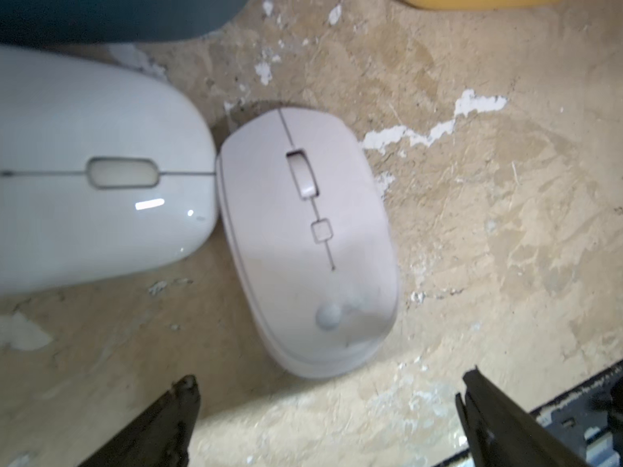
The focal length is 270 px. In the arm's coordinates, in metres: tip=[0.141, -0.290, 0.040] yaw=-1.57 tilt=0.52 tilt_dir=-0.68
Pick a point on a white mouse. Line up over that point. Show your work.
White mouse: at (302, 208)
Going straight down, the gripper lands at: (331, 380)
Offset right in the picture ≈ -0.011 m
Offset up in the picture ≈ 0.060 m
Picture right, in the arm's axes = (cos(yaw), sin(yaw)) = (cos(-1.57), sin(-1.57)) = (0.001, -1.000)
Picture up, in the arm's axes = (-sin(yaw), cos(yaw)) = (1.000, 0.001)
Move = offset right × picture right + offset up × picture up = -0.011 × (0.001, -1.000) + 0.060 × (1.000, 0.001) = (0.060, 0.011) m
Goal = tip + move = (0.141, -0.290) + (0.060, 0.011) = (0.201, -0.279) m
Length of the move = √(0.060² + 0.011²) = 0.061 m
Lined up before the move (within 0.02 m)? 0.061 ≥ 0.02, so no
